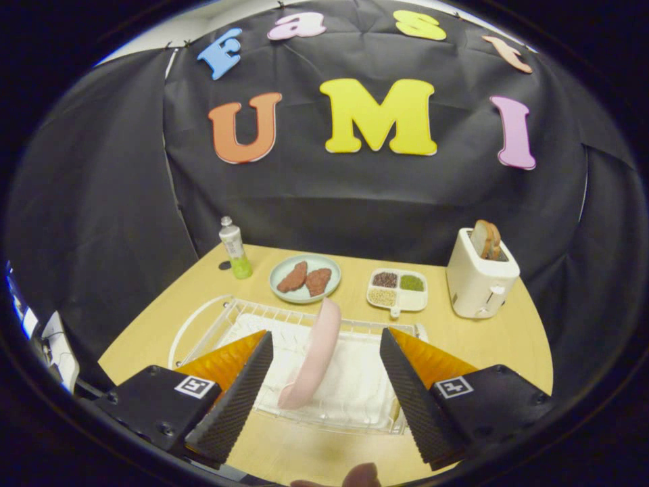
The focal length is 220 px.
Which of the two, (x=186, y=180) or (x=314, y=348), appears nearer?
(x=314, y=348)

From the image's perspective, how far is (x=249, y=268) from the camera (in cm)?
62.5

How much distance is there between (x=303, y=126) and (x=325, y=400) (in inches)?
29.77

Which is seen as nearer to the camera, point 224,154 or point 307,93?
point 307,93

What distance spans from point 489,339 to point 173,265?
1.176 metres

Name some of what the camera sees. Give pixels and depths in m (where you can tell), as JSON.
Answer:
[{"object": "white wire dish rack", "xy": [243, 312]}, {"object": "pink plate", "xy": [316, 356], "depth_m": 0.210}, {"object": "small green-bottomed bottle", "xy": [234, 249], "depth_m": 0.567}]

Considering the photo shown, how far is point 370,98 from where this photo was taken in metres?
0.460

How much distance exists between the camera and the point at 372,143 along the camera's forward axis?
0.538 metres

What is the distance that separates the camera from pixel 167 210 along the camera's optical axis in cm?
75.3

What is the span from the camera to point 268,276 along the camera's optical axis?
0.627m

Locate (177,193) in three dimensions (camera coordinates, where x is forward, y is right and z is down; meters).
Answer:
(0.777, -0.650, -0.256)

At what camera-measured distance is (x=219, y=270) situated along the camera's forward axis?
674mm

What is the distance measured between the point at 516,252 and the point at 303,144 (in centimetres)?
84.7

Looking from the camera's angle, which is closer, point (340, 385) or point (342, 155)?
point (340, 385)

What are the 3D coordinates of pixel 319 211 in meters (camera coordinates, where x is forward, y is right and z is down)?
(0.697, -0.017, -0.119)

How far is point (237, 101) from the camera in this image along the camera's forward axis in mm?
534

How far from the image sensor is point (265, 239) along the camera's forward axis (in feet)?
2.694

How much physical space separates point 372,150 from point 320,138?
158mm
